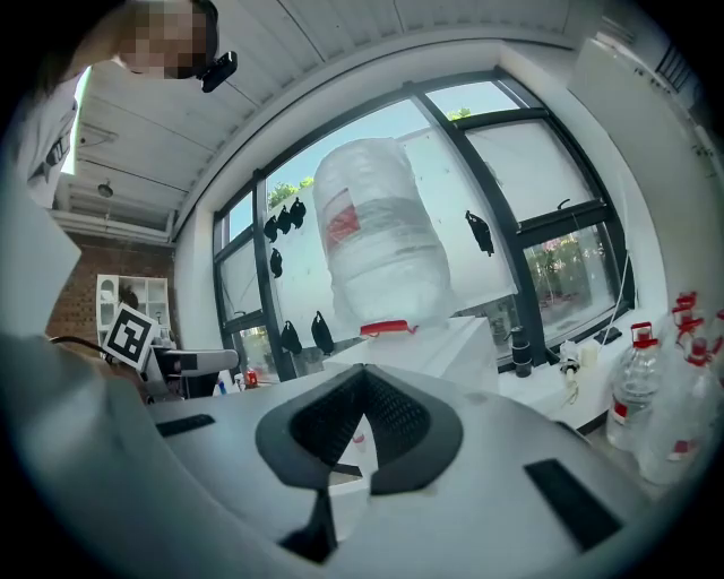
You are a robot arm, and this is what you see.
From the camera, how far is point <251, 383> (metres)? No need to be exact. The camera is 1.44 metres from point <251, 383>.
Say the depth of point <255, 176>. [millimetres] It's about 1468 millimetres away.
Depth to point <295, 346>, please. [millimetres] The depth is 1249 millimetres.
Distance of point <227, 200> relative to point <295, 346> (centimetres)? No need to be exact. I get 205 centimetres.
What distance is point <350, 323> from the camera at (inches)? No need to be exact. Point <350, 323> sits about 14 inches away.
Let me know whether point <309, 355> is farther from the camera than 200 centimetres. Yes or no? no
